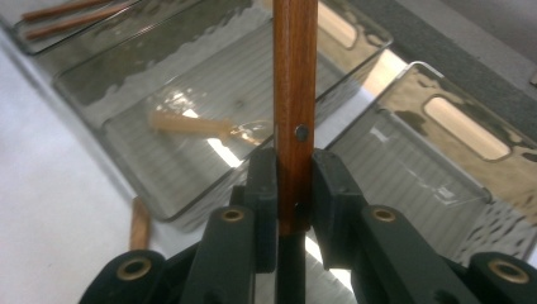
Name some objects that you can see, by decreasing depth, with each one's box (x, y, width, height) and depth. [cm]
clear plastic bin: [54, 0, 337, 219], 32.7 cm
brown wooden stick: [25, 4, 104, 37], 32.2 cm
clear plastic bin: [329, 63, 208, 200], 30.2 cm
brown wooden stick: [129, 198, 22, 53], 24.5 cm
brown wooden stick: [274, 0, 44, 236], 9.8 cm

